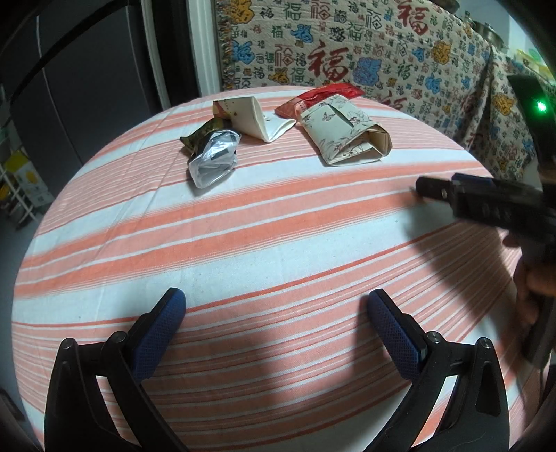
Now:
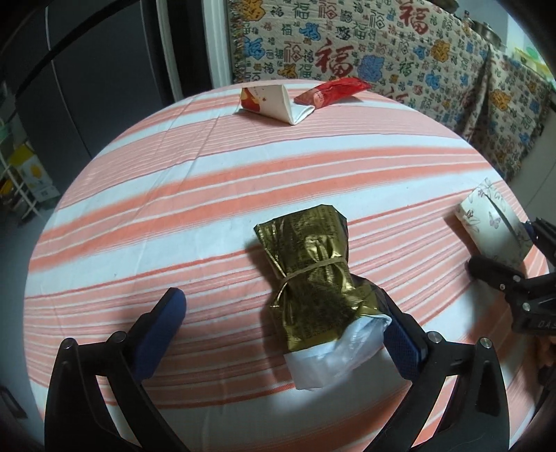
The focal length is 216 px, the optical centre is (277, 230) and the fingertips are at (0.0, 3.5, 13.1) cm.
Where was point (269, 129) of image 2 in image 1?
[241, 149]
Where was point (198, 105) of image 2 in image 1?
[173, 120]
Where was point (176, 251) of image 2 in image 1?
[129, 301]
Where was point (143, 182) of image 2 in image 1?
[106, 215]
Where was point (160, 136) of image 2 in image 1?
[129, 158]
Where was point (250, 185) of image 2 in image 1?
[206, 224]
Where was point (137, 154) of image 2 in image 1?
[106, 180]
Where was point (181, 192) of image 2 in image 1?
[139, 231]
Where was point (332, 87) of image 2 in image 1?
[317, 95]
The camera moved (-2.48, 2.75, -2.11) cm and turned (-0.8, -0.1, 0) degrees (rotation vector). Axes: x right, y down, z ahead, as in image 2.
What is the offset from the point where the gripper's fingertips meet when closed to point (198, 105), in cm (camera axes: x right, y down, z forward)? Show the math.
In image 1: (173, 120)
Lens distortion: too large to triangulate
Depth ≈ 25.2 cm
Right of the camera ≈ -11.1 cm
Down from the camera ≈ -17.7 cm
From the fingertips = (right, down, depth) − fingertips = (-11.1, -17.7, 25.2) − (0.0, 3.5, 13.1) = (-11.1, -21.2, 12.1) cm
Between the fingers? no
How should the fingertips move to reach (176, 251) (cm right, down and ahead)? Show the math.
In image 1: (129, 301)
Lens distortion: too large to triangulate
Depth ≈ 12.1 cm
Right of the camera ≈ -6.1 cm
Down from the camera ≈ 1.3 cm
From the fingertips = (right, down, depth) − fingertips = (-6.1, 1.3, 12.1) − (0.0, 3.5, 13.1) = (-6.1, -2.2, -1.0) cm
Between the fingers? no
